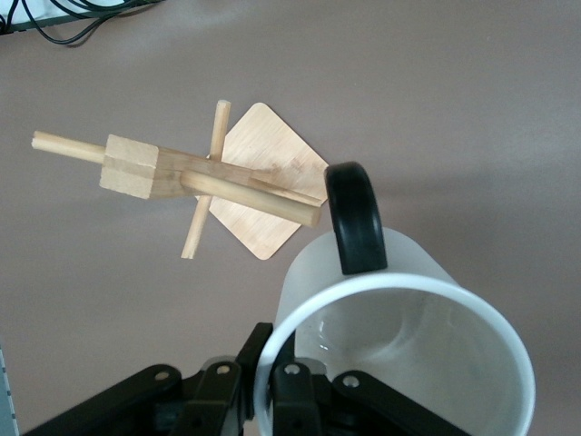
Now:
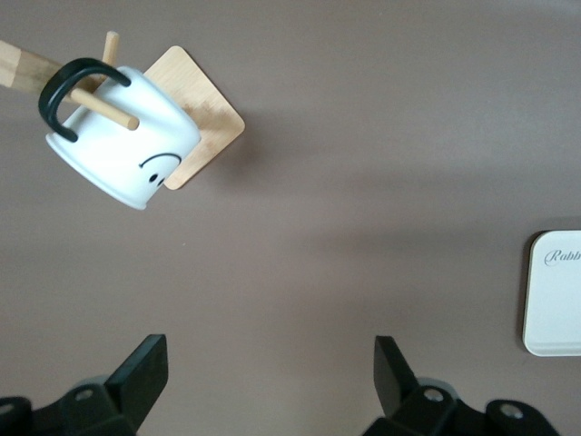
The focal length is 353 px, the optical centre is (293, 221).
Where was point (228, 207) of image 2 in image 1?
hidden
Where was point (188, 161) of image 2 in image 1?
[279, 226]
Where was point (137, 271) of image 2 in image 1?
[228, 353]
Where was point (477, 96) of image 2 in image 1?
out of view
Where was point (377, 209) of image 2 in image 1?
[505, 261]
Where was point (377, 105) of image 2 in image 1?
[493, 140]
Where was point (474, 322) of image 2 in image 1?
out of view
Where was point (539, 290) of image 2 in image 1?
out of view
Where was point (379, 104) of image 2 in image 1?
[497, 139]
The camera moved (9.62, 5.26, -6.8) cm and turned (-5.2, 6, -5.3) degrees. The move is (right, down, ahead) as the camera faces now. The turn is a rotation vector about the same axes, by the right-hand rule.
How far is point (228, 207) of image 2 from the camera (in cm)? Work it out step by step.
Same point in image 1: hidden, so can't triangulate
Depth ≈ 57.3 cm
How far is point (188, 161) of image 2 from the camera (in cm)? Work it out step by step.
Same point in image 1: (279, 226)
Lens distortion: small
Without the rotation = (279, 226) rotated by (5.2, -6, 5.3) degrees = (243, 191)
Disparity in x = 243 − 188 = 55 px
Pixels from centre = 243 − 293 = -50 px
Depth = (focal length × move right − pixels from centre × move ahead) / disparity = (353 × 9.62 − (-50) × (-6.8)) / 55 = (3395.86 − 340) / 55 = 3055.86 / 55 = 55.6 cm
